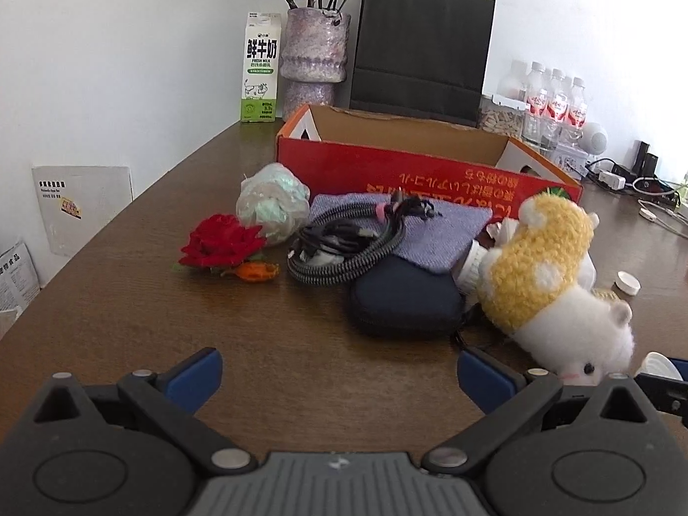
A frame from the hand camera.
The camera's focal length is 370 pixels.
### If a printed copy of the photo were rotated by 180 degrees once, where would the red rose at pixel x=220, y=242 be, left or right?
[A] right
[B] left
[A]

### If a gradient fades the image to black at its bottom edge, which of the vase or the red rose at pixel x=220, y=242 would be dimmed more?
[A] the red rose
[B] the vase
[A]

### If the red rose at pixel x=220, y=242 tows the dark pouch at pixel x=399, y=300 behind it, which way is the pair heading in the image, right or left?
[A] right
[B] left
[B]

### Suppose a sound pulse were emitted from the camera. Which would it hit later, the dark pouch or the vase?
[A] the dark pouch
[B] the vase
[B]

